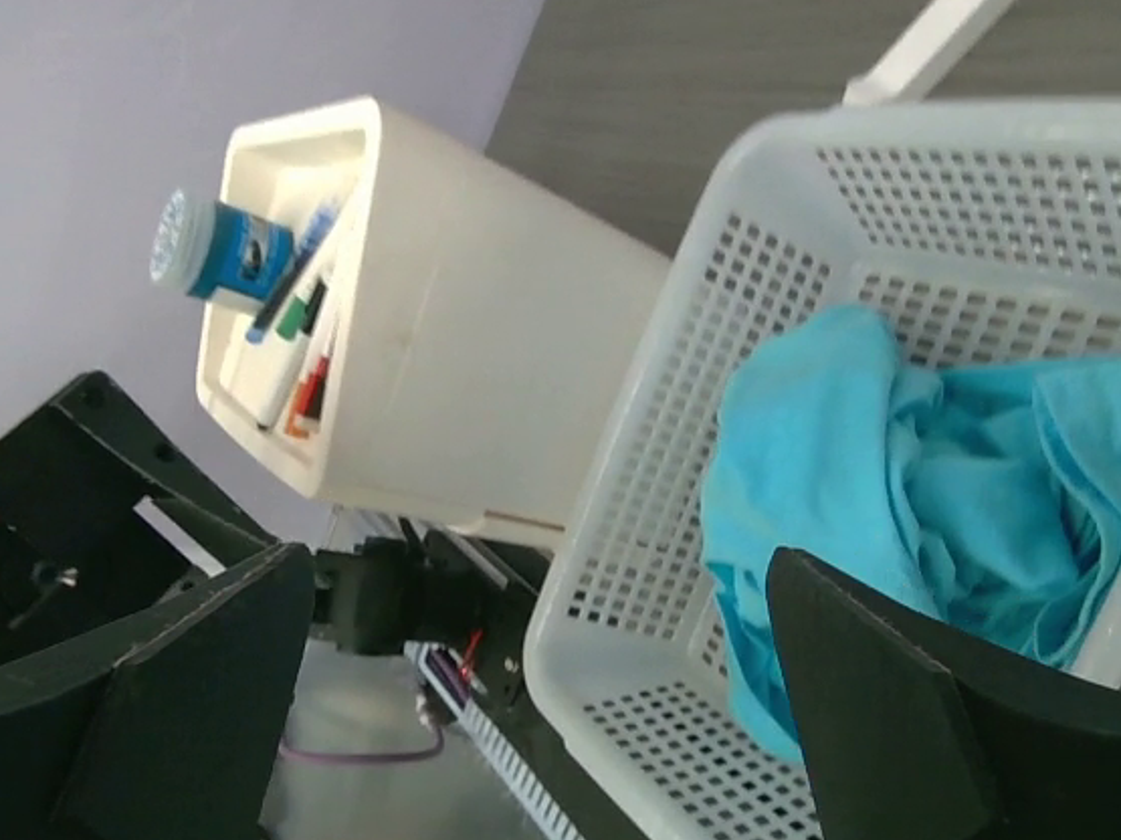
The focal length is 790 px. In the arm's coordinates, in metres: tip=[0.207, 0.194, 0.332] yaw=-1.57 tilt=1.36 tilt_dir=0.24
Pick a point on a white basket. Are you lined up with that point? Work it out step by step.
White basket: pixel (1012, 231)
Going straight down, the gripper lands at: (1073, 677)
Error right in the picture: about 0.029 m, ignoring height (the point only appears left of the landing spot because of the viewpoint)
Error up in the picture: about 0.196 m
Picture right, in the arm's axes = (cos(yaw), sin(yaw)) = (cos(-1.57), sin(-1.57)) = (0.001, -1.000)
Picture up, in the arm's axes = (-sin(yaw), cos(yaw)) = (1.000, 0.001)
Move = error right * picture right + error up * picture up = 0.029 * (0.001, -1.000) + 0.196 * (1.000, 0.001) = (0.196, -0.029) m
Target = tip + move = (0.207, 0.194) + (0.196, -0.029) = (0.403, 0.165) m
Length of the move = sqrt(0.196^2 + (-0.029)^2) = 0.198 m
Lined up (within 0.02 m)? 0.198 >= 0.02, so no
